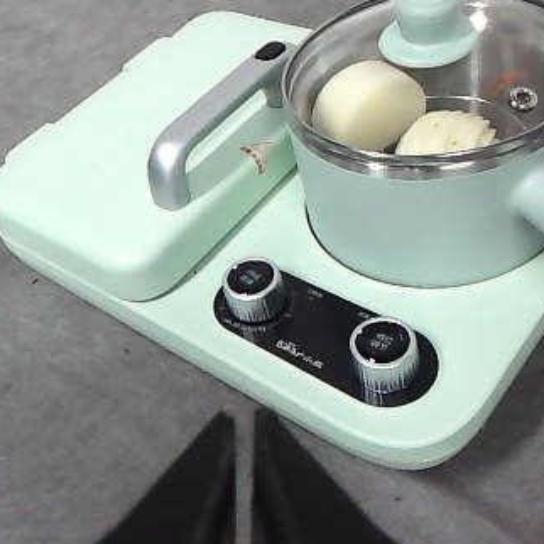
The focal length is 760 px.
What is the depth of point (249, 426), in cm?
43.8
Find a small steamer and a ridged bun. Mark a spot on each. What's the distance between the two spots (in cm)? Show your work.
Small steamer: at (448, 215), depth ≈ 37.1 cm
Ridged bun: at (450, 132), depth ≈ 39.9 cm
Offset across the image ≈ 4.6 cm
Depth offset = 39.9 - 37.1 = 2.8 cm
Distance = √(offset across the image² + depth offset²) = √(4.6² + 2.8²) = 5.4 cm
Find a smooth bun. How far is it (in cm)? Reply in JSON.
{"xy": [367, 103], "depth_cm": 43.0}
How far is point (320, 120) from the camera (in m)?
0.435
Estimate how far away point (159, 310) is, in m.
0.441
